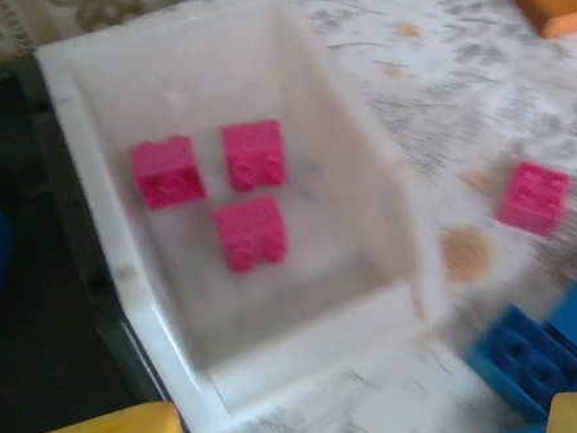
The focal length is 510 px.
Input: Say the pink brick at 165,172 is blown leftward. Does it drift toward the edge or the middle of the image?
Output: the edge
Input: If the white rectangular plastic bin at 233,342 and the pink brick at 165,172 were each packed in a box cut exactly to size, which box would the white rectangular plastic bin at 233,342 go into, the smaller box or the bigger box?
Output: the bigger box
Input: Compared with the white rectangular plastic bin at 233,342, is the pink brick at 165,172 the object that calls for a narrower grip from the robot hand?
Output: yes
